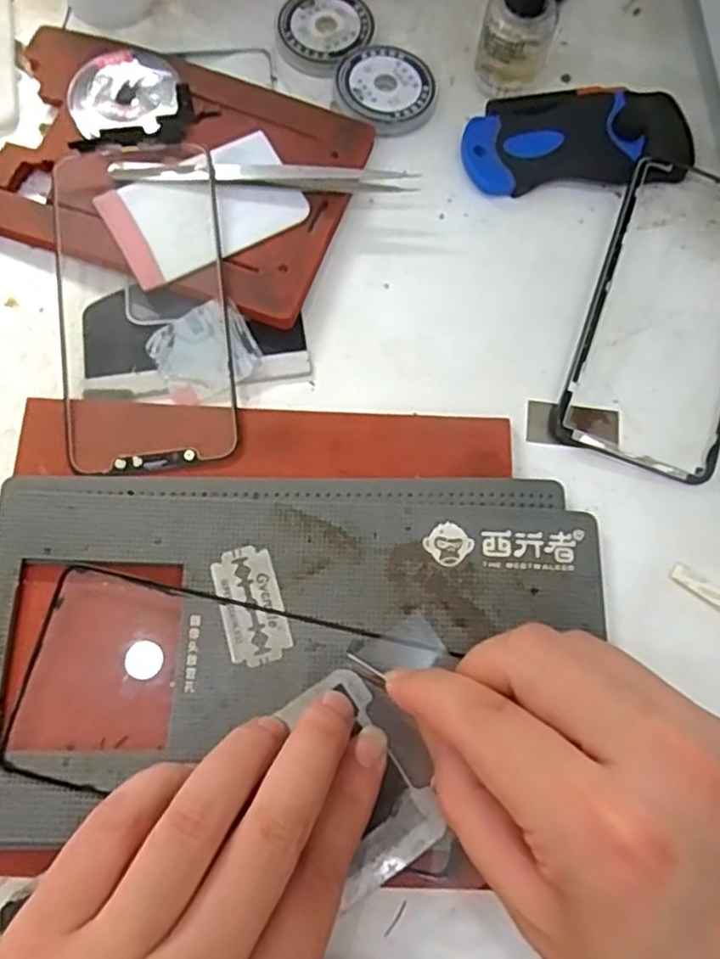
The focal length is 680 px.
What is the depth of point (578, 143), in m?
0.30
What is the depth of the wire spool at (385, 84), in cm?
32.2
